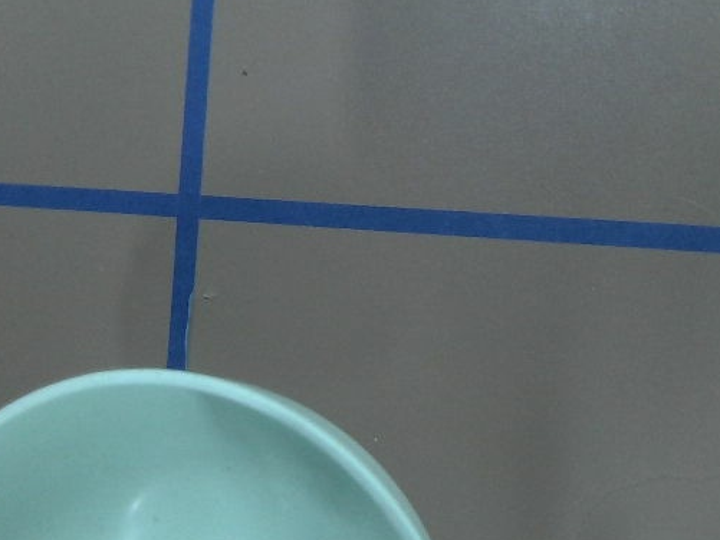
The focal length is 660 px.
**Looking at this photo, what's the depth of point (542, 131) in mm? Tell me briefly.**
Maybe 265 millimeters.

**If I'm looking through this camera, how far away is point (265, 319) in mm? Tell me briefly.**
The camera is 286 millimeters from point (265, 319).

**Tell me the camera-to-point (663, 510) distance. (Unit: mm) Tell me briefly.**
About 253 millimeters.

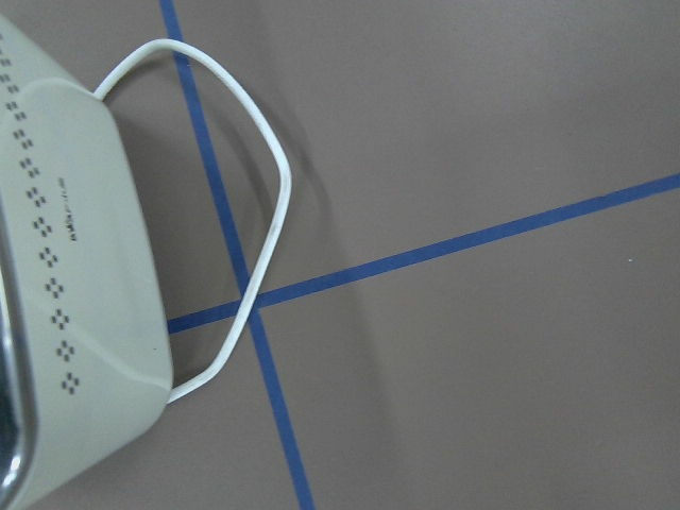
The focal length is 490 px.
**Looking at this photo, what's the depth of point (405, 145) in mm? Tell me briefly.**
Maybe 361 millimeters.

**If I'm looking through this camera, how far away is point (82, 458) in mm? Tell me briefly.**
The camera is 219 millimeters from point (82, 458).

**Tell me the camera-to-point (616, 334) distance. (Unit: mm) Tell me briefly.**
About 347 millimeters.

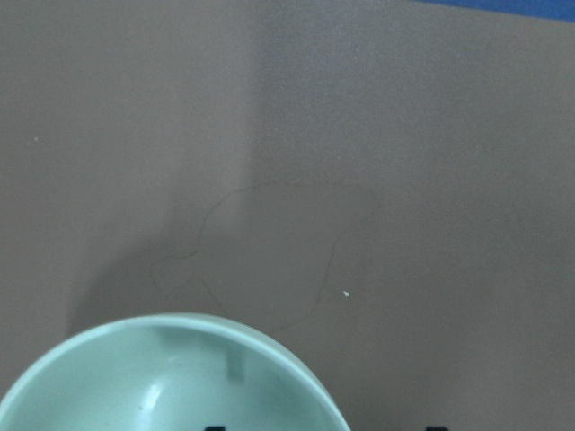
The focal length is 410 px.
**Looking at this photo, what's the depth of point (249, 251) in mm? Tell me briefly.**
Maybe 191 millimeters.

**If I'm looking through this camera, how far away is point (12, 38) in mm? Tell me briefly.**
The camera is 196 millimeters from point (12, 38).

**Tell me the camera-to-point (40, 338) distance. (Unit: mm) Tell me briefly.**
About 197 millimeters.

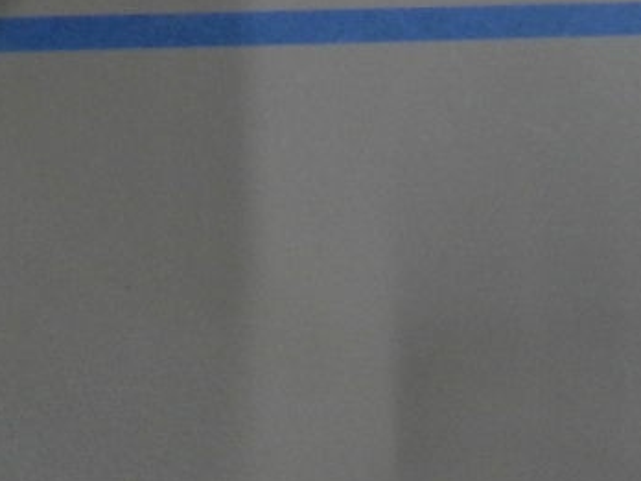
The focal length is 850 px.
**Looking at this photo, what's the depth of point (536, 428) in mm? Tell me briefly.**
Maybe 219 millimeters.

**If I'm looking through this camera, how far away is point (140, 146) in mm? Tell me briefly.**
The camera is 229 millimeters from point (140, 146).

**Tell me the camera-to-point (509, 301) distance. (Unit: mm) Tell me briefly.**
About 224 millimeters.

